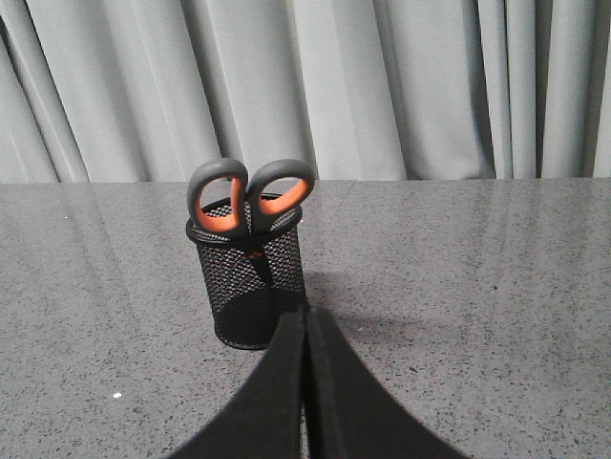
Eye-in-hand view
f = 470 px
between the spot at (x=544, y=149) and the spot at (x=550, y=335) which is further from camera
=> The spot at (x=544, y=149)
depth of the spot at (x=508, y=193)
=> Roughly 55.9 centimetres
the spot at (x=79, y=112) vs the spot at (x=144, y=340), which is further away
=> The spot at (x=79, y=112)
